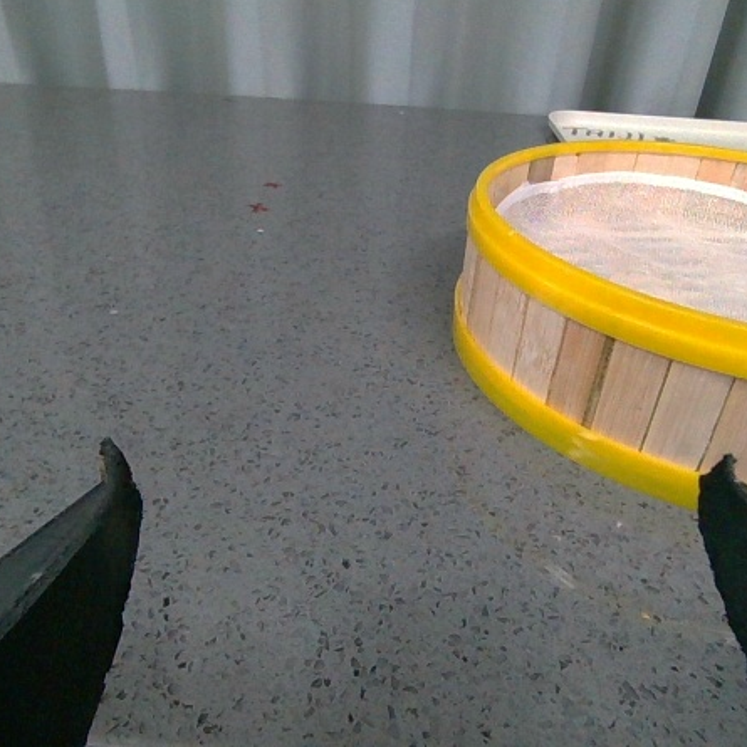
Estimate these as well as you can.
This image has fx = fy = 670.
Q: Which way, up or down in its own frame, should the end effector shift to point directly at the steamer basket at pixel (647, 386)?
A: down
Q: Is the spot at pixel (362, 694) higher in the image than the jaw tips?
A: no
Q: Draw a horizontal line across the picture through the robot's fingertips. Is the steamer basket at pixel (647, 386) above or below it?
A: above
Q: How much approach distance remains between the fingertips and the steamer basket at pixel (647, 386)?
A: 0.099 m
